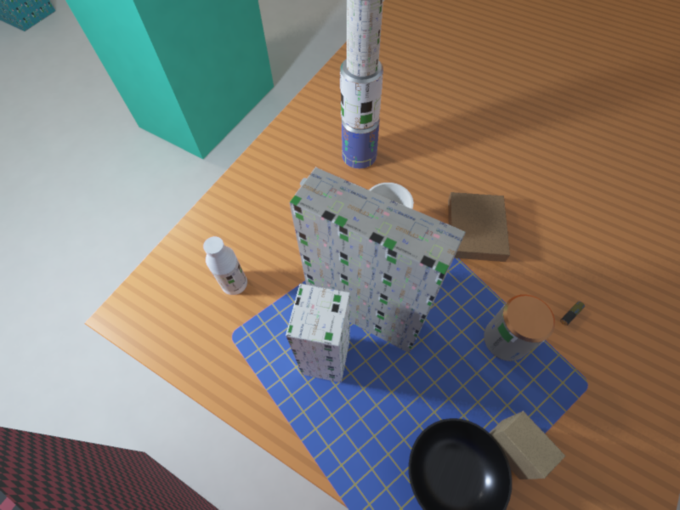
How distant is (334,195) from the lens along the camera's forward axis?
49.5cm

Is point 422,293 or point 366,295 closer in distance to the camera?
point 422,293

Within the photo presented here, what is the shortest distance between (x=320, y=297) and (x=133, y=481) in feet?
2.190

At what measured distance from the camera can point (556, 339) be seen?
714 millimetres

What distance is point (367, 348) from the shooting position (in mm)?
712

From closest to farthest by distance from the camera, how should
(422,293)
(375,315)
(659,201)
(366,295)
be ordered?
(422,293) < (366,295) < (375,315) < (659,201)

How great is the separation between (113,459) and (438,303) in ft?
2.577

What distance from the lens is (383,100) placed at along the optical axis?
99.5 cm

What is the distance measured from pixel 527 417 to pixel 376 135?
555 mm

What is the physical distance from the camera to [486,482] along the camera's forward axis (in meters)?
0.604

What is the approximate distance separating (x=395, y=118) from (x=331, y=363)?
61.3 centimetres

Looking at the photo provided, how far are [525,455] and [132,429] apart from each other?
43.43 inches

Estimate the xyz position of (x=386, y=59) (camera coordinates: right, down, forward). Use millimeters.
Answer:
(116, -490, 1065)

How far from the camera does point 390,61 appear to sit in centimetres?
106.2

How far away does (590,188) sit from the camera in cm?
86.4

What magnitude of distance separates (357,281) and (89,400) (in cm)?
110.4

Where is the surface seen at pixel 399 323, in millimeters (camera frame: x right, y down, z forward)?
(87, 100, 622)

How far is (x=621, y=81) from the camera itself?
1014 mm

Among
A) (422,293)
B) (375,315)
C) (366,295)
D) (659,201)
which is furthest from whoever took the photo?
(659,201)

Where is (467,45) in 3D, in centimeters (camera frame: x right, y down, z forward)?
(32.8, -53.7, 108.7)

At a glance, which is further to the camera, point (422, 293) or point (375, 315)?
point (375, 315)

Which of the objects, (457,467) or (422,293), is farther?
(457,467)

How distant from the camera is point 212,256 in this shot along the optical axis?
65.3 cm
